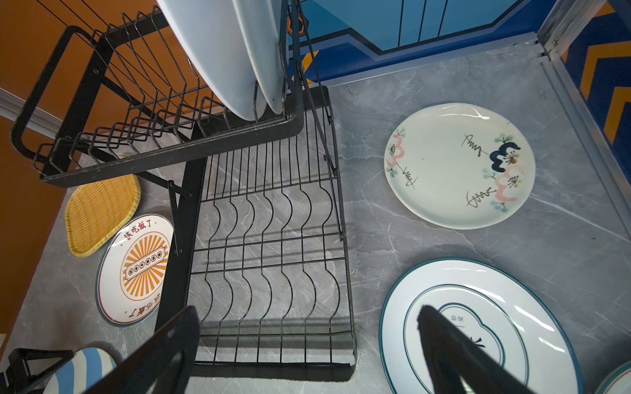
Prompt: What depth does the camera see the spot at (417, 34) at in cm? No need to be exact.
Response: 43 cm

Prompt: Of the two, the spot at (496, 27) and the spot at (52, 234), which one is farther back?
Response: The spot at (52, 234)

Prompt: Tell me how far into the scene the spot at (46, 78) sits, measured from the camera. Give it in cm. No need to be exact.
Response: 23 cm

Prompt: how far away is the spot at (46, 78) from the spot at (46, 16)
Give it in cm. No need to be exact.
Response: 32 cm

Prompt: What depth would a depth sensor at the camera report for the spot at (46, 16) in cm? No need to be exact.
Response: 40 cm

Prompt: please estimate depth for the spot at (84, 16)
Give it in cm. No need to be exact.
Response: 40 cm

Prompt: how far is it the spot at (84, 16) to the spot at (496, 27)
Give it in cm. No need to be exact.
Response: 75 cm

